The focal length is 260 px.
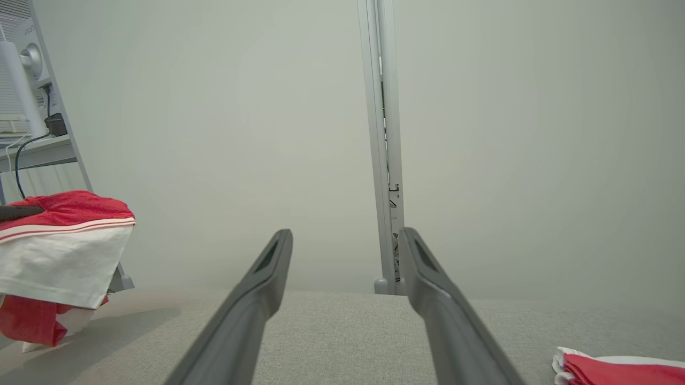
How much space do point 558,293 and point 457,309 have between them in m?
0.736

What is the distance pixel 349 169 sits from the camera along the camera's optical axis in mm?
660

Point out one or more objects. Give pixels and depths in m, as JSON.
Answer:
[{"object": "hanging garment", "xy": [65, 246], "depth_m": 0.318}]

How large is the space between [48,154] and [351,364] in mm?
1258

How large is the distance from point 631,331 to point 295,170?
2.152ft

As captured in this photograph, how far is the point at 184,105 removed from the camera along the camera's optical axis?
2.404ft

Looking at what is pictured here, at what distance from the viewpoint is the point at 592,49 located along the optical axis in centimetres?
47.8

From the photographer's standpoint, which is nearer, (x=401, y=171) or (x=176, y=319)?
(x=176, y=319)

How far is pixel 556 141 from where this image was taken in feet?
1.745

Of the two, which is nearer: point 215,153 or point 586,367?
point 586,367

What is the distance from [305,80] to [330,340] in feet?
1.823

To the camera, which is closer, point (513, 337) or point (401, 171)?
point (513, 337)

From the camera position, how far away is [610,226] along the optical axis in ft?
1.758

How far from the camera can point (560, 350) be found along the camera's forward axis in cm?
25.7

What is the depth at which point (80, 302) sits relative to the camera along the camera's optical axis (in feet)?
1.080

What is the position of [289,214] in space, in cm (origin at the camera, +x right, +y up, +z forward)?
(-14.1, -6.1, 72.7)

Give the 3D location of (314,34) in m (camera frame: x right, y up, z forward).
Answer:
(-0.061, 0.367, 0.609)

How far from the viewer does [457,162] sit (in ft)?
1.961
